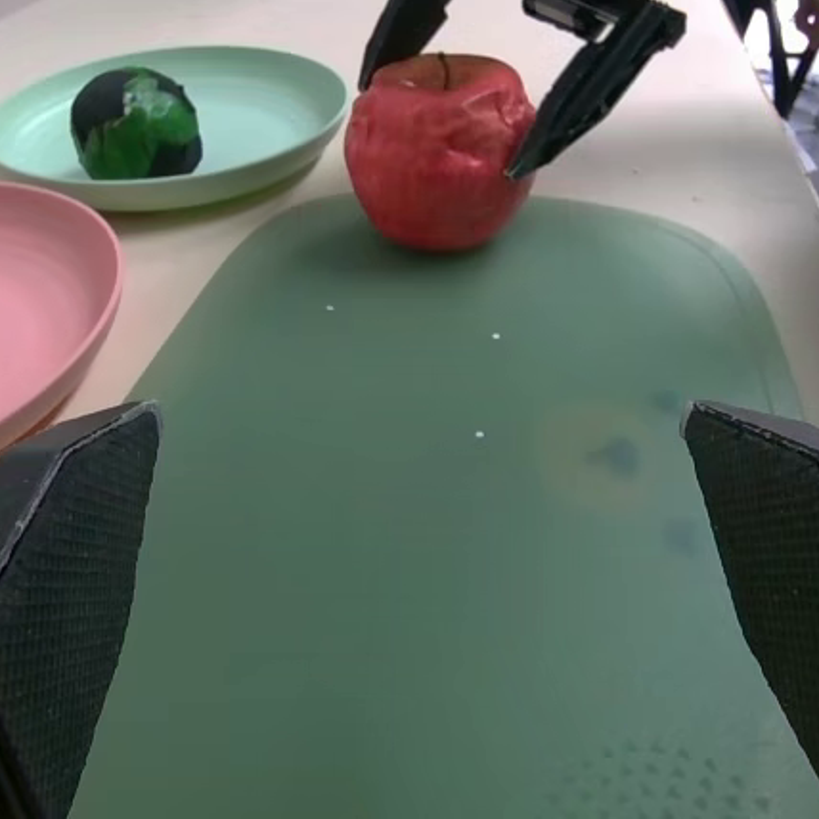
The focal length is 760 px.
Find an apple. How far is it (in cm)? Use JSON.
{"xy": [439, 125], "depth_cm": 26.2}
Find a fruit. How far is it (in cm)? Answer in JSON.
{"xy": [132, 115], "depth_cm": 33.2}
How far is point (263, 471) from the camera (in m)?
0.222
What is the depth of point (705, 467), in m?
0.096
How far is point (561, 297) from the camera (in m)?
0.283
